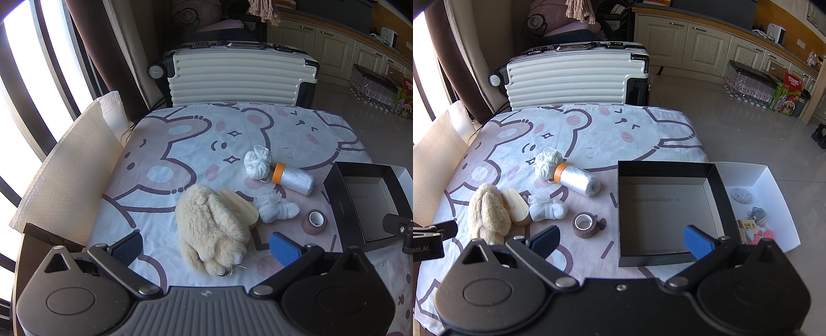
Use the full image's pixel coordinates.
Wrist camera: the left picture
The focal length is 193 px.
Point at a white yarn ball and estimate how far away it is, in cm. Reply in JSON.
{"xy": [258, 161], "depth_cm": 37.4}
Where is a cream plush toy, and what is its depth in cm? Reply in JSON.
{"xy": [211, 230], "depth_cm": 26.6}
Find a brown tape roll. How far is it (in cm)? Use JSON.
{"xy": [314, 222], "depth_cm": 31.1}
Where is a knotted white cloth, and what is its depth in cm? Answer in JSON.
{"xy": [275, 209], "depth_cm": 31.2}
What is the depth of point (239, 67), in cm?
47.6
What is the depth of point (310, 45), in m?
0.934
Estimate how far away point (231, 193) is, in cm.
35.3
